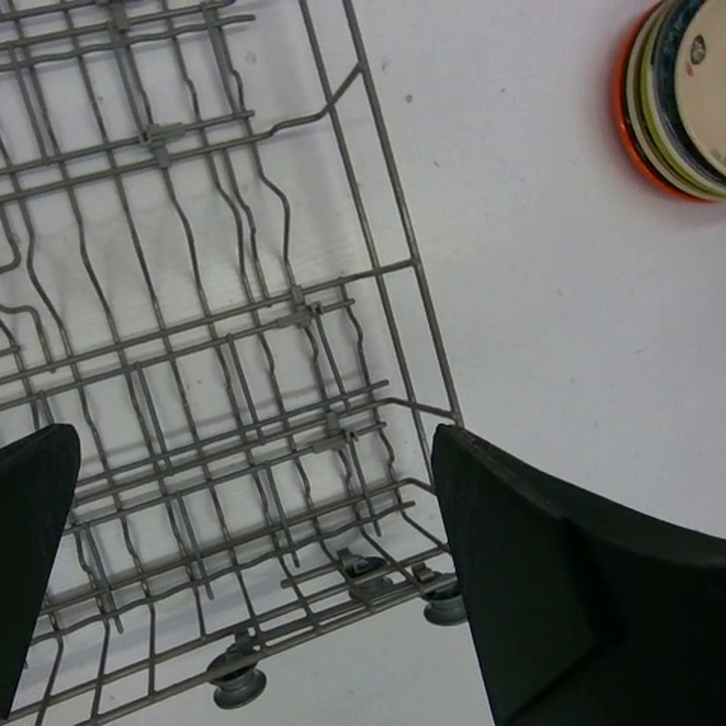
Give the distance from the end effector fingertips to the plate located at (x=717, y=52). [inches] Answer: Approximately 17.5 inches
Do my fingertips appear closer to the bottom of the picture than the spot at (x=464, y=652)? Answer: No
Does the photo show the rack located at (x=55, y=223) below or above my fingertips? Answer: Above
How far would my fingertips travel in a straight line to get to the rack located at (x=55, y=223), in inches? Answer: Approximately 10.1 inches
